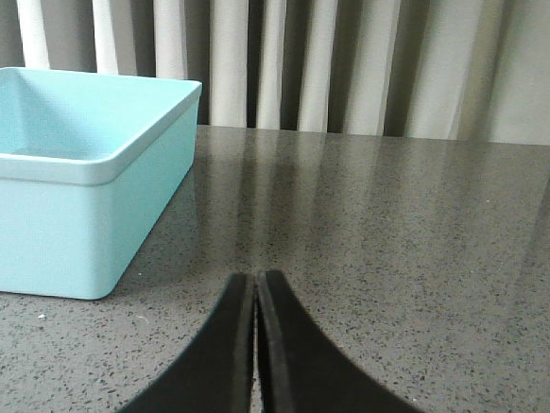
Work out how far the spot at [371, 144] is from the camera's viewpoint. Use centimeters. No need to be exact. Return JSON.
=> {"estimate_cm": 71}
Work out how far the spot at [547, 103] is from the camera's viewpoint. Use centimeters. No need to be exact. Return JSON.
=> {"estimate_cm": 74}
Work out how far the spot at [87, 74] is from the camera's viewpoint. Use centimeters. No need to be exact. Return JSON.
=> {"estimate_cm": 55}
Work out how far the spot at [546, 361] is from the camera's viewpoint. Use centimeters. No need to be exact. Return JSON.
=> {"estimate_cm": 30}
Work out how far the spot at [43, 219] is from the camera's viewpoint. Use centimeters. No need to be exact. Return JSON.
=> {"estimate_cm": 29}
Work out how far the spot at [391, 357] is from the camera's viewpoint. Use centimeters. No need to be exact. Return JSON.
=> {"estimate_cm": 29}
